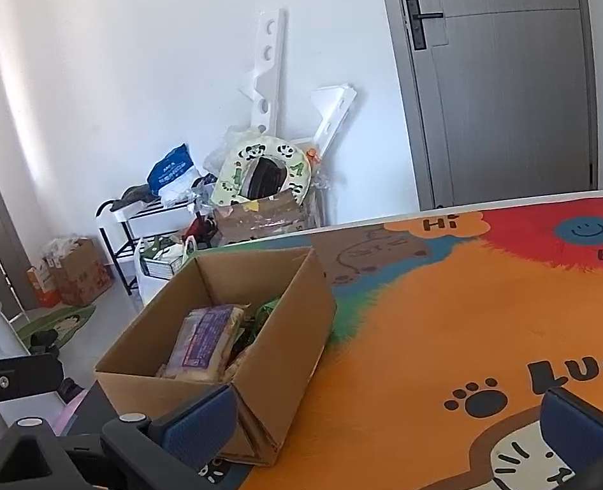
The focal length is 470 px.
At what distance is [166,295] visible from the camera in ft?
1.627

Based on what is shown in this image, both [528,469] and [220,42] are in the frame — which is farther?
[220,42]

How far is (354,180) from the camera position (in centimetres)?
220.3

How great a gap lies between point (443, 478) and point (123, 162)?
96.27 inches

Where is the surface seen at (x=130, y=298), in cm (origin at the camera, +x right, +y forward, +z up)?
(-94.3, 249.6, -27.4)

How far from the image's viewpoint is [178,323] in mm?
506

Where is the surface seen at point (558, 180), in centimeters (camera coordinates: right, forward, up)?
(118.3, 198.5, 32.1)

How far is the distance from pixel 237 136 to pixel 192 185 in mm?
430

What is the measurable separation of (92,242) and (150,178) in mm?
740

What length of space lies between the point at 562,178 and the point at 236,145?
57.96 inches

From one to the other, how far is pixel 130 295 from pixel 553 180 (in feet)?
7.399

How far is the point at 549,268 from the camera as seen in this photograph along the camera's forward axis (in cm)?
51.4

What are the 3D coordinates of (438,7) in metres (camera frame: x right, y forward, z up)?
(0.538, 1.783, 1.012)

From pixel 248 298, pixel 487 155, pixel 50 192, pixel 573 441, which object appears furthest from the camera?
pixel 50 192

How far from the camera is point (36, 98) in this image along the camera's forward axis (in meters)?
2.370

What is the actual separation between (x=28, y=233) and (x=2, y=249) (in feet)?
0.672

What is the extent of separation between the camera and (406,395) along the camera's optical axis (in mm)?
403

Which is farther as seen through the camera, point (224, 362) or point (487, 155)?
point (487, 155)

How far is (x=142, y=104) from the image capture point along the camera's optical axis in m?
2.255

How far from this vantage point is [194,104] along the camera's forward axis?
2.199 meters

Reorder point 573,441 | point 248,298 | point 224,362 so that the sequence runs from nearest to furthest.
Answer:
1. point 573,441
2. point 224,362
3. point 248,298

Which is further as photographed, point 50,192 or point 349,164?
point 50,192

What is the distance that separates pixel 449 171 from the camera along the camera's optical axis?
6.863ft
